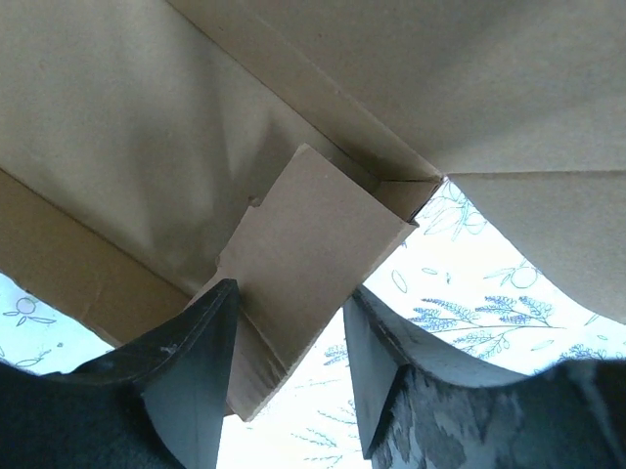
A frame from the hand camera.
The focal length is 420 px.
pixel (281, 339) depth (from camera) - 5.5in.
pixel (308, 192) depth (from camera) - 5.8in.
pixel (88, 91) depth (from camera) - 6.0in.
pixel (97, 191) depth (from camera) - 6.5in.
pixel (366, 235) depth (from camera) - 5.0in.
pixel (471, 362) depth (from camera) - 3.1in.
